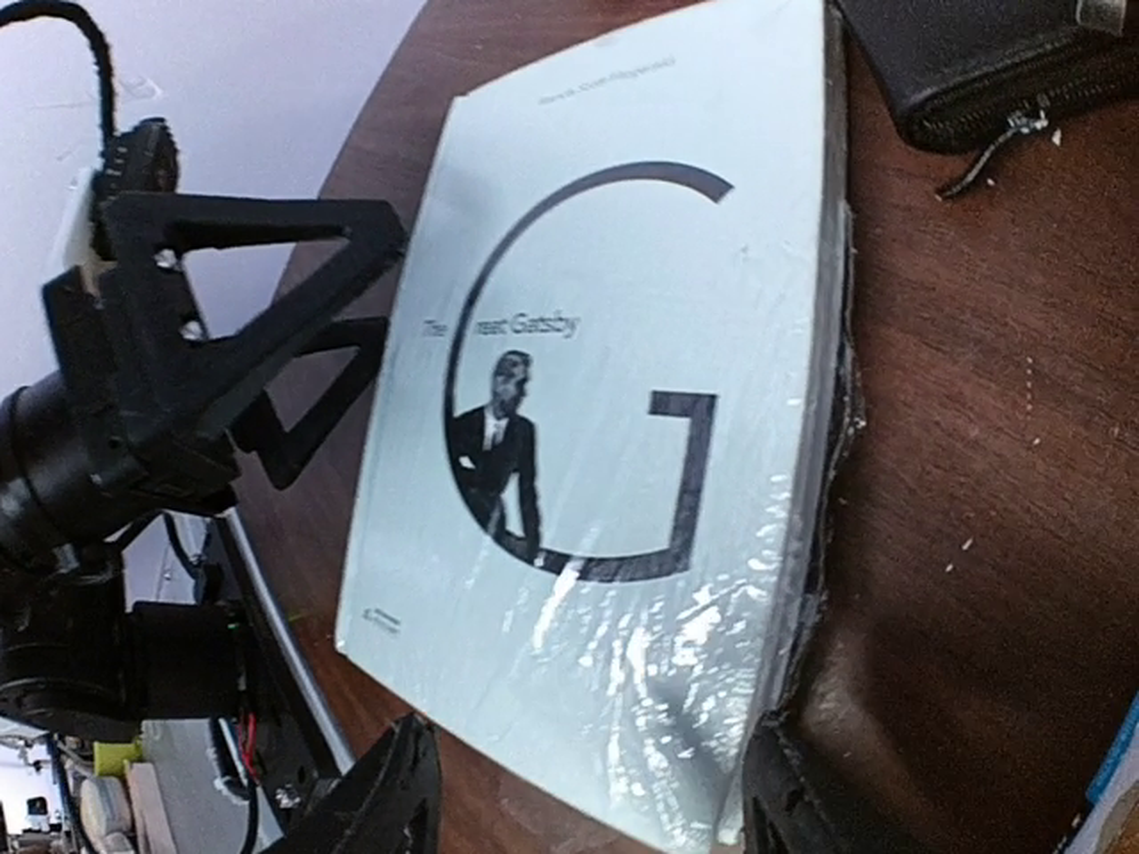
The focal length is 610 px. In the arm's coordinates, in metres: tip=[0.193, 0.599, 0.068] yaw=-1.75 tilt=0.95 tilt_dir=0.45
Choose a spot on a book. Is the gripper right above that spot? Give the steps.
Book: pixel (607, 356)
Where the gripper would land: (675, 720)
Offset right in the picture ≈ -0.012 m
Offset up in the picture ≈ 0.082 m
Picture right, in the arm's axes = (cos(yaw), sin(yaw)) = (cos(-1.75), sin(-1.75)) = (-0.178, -0.984)
Picture up, in the arm's axes = (-sin(yaw), cos(yaw)) = (0.984, -0.178)
Move = offset right × picture right + offset up × picture up = -0.012 × (-0.178, -0.984) + 0.082 × (0.984, -0.178) = (0.083, -0.003) m
Goal = tip + move = (0.193, 0.599) + (0.083, -0.003) = (0.276, 0.596) m
Length of the move = √(0.083² + (-0.003)²) = 0.083 m
Lined up (within 0.02 m)? 0.083 ≥ 0.02, so no
